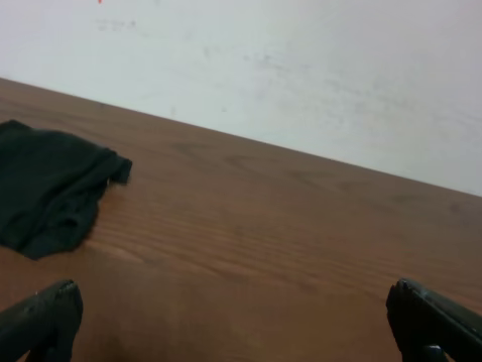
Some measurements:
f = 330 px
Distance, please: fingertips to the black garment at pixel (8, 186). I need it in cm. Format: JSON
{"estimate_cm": 30.5}
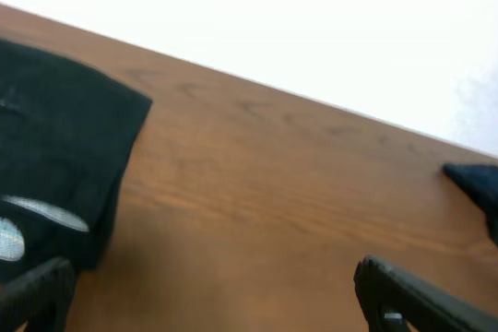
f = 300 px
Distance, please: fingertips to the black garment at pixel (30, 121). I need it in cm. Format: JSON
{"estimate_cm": 26.4}
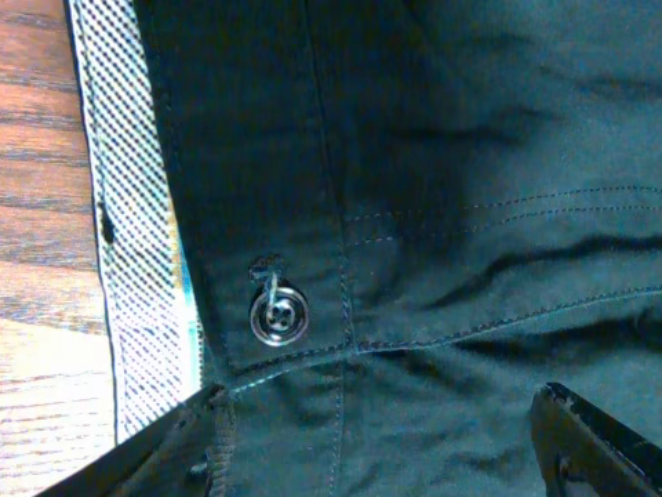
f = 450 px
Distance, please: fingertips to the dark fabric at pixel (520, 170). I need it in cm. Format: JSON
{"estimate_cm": 8.7}
